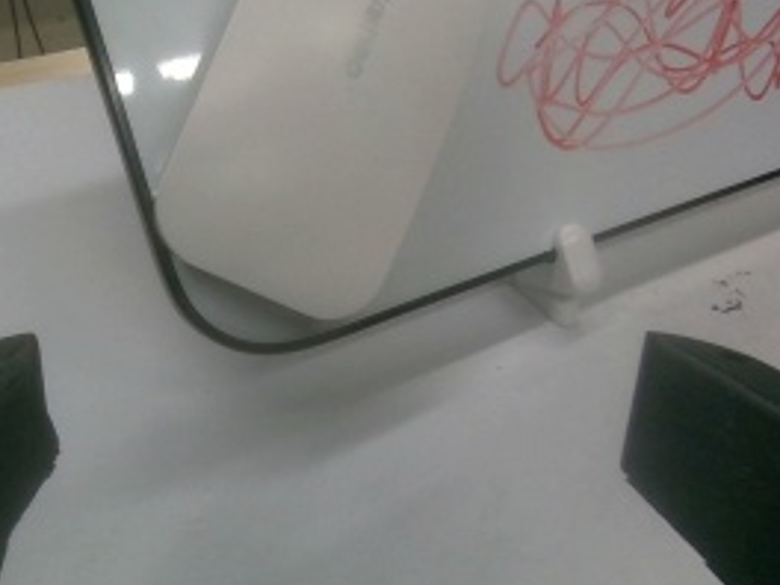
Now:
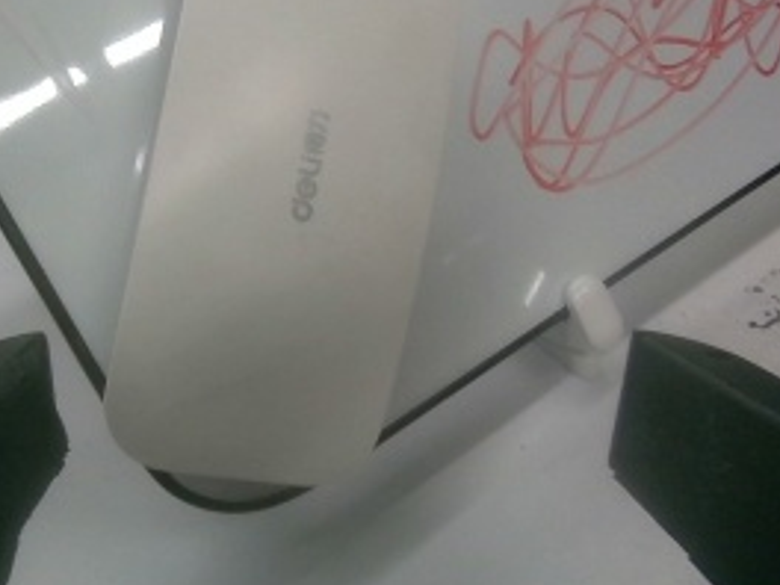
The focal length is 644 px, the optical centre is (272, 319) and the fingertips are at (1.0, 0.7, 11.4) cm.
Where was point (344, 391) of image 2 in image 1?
[354, 232]
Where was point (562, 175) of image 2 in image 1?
[568, 136]
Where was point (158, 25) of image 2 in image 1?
out of view
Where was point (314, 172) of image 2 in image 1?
[368, 40]
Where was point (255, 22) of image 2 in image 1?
out of view
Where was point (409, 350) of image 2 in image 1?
[409, 239]
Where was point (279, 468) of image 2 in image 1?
[289, 285]
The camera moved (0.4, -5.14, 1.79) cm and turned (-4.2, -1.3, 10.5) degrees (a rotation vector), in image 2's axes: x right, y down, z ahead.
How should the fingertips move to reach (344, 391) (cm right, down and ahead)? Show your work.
In image 1: (354, 232)
Lens distortion: small
Without the rotation = (354, 232) rotated by (4.2, 1.3, -10.5) degrees = (348, 168)
Shift in y = 168 - 391 = -223 px
Pixels from centre = 168 - 319 = -151 px
Depth = (focal length × move down - pixels from centre × move ahead) / shift = (644 × (-5.14) - (-151) × 1.79) / (-223) = (-3310.16 - (-270.29)) / (-223) = -3039.87 / (-223) = 13.6 cm
Right of the camera = (x - centre x) × depth / focal length = (344 - 272) × 13.6 / 644 = 1.5 cm
Down from the camera = (y - centre y) × depth / focal length = (391 - 319) × 13.6 / 644 = 1.5 cm
From the fingertips = (right, down, depth) - fingertips = (1.5, 1.5, 13.6) - (1.0, 0.7, 11.4) = (0.5, 0.8, 2.2) cm
Would closing now pinch that exact spot? no
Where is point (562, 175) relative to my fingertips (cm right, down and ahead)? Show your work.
In image 1: (568, 136)
Lens distortion: small
Without the rotation = (568, 136) rotated by (4.2, 1.3, -10.5) degrees = (550, 27)
Shift in y = 27 - 175 = -148 px
Pixels from centre = 27 - 319 = -292 px
Depth = (focal length × move down - pixels from centre × move ahead) / shift = (644 × (-5.14) - (-292) × 1.79) / (-148) = (-3310.16 - (-522.68)) / (-148) = -2787.48 / (-148) = 18.8 cm
Right of the camera = (x - centre x) × depth / focal length = (562 - 272) × 18.8 / 644 = 8.5 cm
Down from the camera = (y - centre y) × depth / focal length = (175 - 319) × 18.8 / 644 = -4.2 cm
From the fingertips = (right, down, depth) - fingertips = (8.5, -4.2, 18.8) - (1.0, 0.7, 11.4) = (7.5, -4.9, 7.4) cm
Would closing now pinch that exact spot? no
